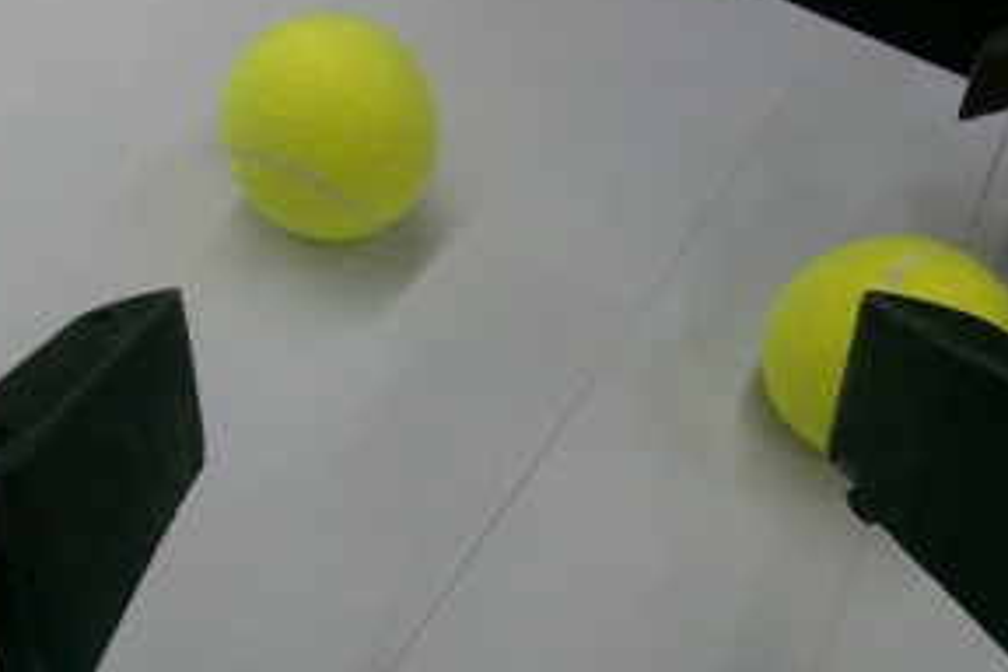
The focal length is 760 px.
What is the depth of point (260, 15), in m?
0.322
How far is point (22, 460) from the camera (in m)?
0.064
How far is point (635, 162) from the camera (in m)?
0.305
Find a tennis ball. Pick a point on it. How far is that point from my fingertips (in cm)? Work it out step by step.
Where the fingertips would meet: pixel (501, 362), depth: about 10.8 cm
Tennis ball: pixel (327, 96), depth: about 20.5 cm
Forward = object depth - fingertip depth = 20.5 - 10.8 = 9.7 cm
Right of the fingertips: about -4.3 cm
Down from the fingertips: about -7.6 cm
Total distance = sqrt(forward^2 + right^2 + down^2) = sqrt(9.7^2 + (-4.3)^2 + (-7.6)^2) = 13.1 cm
